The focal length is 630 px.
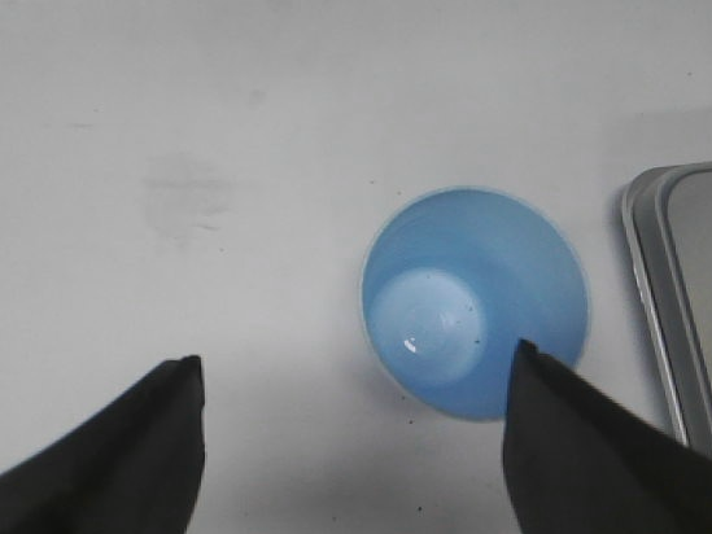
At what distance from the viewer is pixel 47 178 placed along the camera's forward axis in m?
0.284

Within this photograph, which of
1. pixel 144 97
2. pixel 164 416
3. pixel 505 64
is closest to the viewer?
pixel 164 416

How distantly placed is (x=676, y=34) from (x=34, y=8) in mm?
319

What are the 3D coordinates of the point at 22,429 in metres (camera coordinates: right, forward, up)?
(-0.134, 0.260, -0.065)

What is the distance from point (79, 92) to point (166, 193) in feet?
0.211

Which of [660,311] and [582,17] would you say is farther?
[582,17]

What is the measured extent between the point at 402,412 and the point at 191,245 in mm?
118

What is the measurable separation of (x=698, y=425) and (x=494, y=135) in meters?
0.153

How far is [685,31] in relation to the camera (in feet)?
1.079

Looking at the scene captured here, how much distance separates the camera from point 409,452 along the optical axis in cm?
27.1

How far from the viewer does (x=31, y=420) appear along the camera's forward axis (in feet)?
0.855

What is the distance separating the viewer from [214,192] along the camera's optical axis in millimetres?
289

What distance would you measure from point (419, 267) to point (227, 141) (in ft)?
0.349

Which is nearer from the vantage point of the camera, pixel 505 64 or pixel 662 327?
pixel 662 327

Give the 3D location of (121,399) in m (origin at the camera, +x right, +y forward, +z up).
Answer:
(-0.035, 0.095, -0.020)

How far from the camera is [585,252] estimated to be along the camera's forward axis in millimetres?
298

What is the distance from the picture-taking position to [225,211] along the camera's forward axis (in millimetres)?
287

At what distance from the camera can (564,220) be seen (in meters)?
0.300

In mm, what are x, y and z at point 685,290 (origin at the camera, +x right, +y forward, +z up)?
(133, 260, -10)

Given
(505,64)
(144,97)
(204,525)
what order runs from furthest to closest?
(505,64)
(144,97)
(204,525)

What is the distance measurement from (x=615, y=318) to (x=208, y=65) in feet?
0.734

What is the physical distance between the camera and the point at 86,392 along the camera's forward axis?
0.870ft

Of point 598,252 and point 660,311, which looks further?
point 598,252
